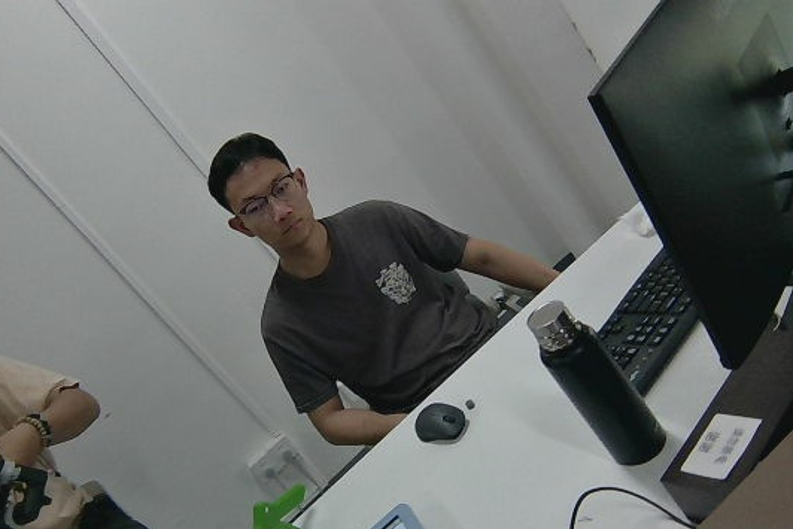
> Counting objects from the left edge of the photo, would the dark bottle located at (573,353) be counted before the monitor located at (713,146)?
yes
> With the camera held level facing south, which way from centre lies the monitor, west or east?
west
